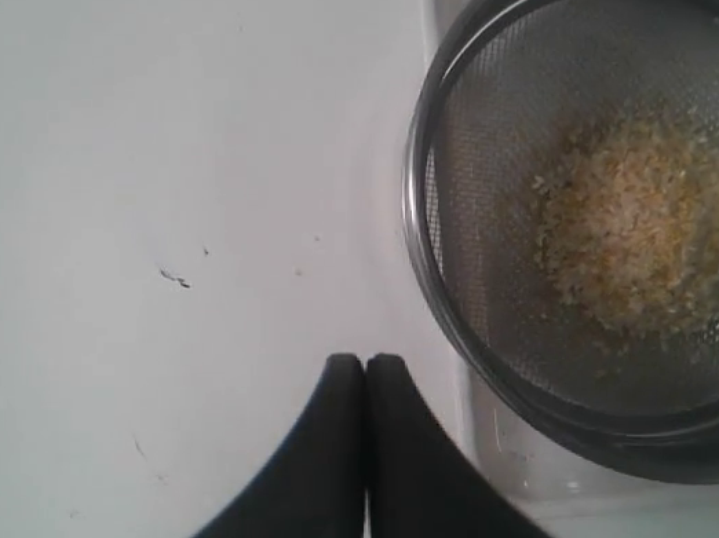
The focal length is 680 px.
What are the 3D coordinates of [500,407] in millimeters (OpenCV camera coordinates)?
(59, 58, 290)

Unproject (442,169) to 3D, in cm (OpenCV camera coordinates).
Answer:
(3.4, -4.1, 27.8)

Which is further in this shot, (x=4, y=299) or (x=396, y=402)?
(x=4, y=299)

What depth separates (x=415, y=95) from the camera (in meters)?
0.292

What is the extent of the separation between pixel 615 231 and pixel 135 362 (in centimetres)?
19.8

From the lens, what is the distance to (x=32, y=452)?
0.276 metres

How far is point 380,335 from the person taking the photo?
287 millimetres

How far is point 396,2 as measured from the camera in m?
0.294

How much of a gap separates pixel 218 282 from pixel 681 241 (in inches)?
7.22

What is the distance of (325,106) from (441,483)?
0.763 ft

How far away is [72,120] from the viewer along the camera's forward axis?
0.282 m

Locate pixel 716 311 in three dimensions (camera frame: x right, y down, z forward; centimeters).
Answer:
(14.5, 1.7, 28.0)

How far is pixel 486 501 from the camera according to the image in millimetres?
75

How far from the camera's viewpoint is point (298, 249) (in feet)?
0.939

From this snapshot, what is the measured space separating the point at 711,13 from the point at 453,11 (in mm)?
109

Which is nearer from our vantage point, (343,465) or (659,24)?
(343,465)

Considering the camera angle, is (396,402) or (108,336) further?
(108,336)

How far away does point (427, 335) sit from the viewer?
28.9cm

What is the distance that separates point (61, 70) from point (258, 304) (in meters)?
0.129

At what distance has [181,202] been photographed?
283 millimetres

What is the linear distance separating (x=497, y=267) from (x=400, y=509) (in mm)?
214
